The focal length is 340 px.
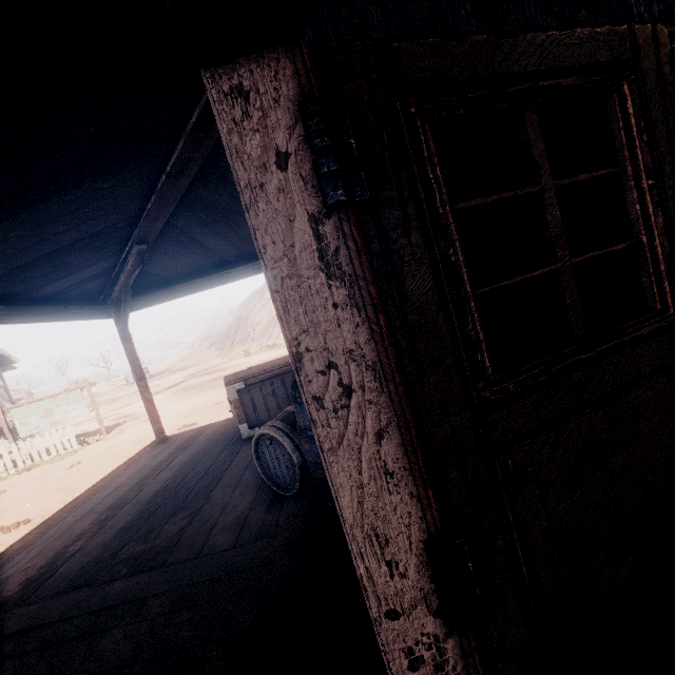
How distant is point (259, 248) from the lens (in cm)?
101

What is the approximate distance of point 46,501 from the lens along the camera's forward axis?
787cm

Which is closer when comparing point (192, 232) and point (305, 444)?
point (305, 444)

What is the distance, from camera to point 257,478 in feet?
11.2

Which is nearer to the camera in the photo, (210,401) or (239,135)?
(239,135)

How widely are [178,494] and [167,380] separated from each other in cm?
3616

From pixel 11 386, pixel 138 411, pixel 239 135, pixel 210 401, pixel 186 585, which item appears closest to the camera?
pixel 239 135

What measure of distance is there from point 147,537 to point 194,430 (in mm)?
3426

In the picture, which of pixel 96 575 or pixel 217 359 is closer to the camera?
pixel 96 575

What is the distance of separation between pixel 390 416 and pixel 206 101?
2.59m

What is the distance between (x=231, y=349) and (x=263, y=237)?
184 feet

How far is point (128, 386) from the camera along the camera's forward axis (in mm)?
43719

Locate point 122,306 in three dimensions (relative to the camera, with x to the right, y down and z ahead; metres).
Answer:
(-3.41, -0.49, 5.36)

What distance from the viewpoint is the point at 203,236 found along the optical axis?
4.70 meters

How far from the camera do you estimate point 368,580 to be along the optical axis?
3.63 feet

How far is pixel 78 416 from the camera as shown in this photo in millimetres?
13562

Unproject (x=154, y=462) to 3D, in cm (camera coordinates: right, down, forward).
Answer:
(-271, 185, 500)

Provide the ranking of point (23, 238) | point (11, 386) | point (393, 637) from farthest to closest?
point (11, 386), point (23, 238), point (393, 637)

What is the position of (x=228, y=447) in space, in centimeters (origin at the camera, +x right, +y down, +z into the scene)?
(-151, 152, 466)

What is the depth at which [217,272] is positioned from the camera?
6402 millimetres

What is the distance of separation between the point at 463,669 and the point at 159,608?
1.82 metres

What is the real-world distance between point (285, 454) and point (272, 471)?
0.33 meters

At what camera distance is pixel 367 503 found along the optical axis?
108cm
